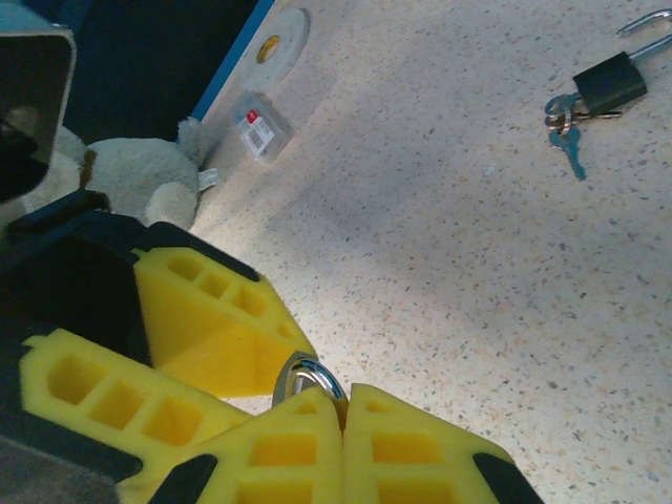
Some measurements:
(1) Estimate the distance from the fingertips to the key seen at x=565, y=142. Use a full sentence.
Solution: Measured from the fingertips, the key seen at x=565, y=142 is 22.4cm away.
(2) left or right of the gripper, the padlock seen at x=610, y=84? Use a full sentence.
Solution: With respect to the fingers, the padlock seen at x=610, y=84 is located on the right.
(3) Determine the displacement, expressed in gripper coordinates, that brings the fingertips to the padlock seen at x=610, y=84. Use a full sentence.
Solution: The TCP reaches the padlock seen at x=610, y=84 after a tool-frame translation of 15.0cm right, 5.8cm up and 17.8cm forward.
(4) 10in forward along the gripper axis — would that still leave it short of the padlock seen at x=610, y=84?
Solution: Nope
